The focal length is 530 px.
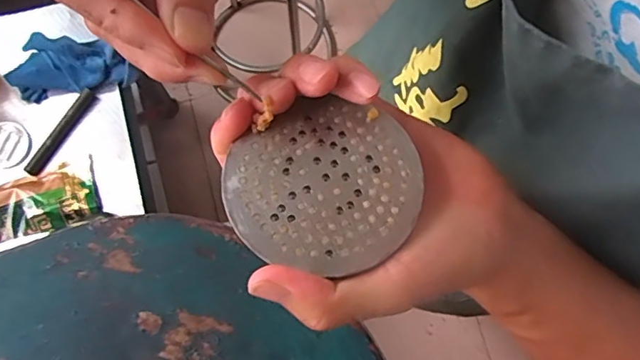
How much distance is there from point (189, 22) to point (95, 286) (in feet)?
0.537

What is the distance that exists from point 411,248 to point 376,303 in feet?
0.087

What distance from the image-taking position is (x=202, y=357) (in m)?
0.280

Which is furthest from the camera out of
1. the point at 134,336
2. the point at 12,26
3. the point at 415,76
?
the point at 12,26

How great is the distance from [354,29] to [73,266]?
56.15 inches

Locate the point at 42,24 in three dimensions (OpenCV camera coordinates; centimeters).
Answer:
(-54.4, -30.4, 105.3)

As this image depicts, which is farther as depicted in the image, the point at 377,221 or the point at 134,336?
the point at 134,336

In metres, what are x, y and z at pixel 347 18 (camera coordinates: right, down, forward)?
(0.081, -0.483, 1.599)

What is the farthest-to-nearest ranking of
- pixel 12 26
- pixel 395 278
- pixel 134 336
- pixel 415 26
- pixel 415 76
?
pixel 12 26 > pixel 415 26 > pixel 415 76 > pixel 134 336 > pixel 395 278

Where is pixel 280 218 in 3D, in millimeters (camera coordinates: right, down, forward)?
(-16, 16, 221)

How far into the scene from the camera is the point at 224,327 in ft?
0.931

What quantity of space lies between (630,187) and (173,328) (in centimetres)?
23.5

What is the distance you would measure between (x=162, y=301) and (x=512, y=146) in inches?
8.49

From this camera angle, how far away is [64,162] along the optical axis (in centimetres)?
95.4

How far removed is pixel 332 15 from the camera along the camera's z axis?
158.2 cm

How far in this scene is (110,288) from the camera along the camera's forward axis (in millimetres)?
289

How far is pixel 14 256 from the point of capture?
292 mm

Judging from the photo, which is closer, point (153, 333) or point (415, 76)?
point (153, 333)

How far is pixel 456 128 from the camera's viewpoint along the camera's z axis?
33.7 centimetres

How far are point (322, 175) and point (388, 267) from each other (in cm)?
4.8

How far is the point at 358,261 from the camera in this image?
214 millimetres

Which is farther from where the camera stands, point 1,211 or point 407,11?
point 1,211

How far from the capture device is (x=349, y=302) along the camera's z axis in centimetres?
20.9
